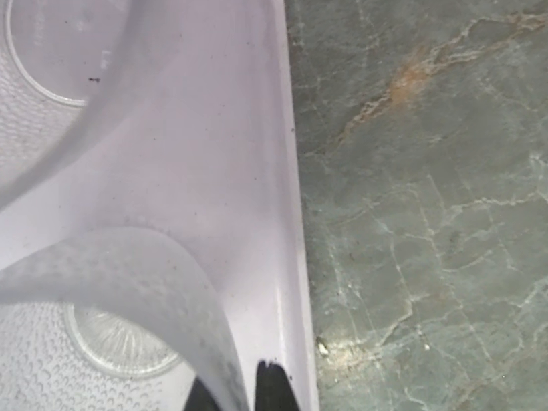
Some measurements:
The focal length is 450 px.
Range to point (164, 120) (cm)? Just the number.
14.4
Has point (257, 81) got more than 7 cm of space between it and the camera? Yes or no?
yes
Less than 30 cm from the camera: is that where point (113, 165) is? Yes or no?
yes
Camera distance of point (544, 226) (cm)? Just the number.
17.2
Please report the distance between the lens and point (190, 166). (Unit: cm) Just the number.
14.9
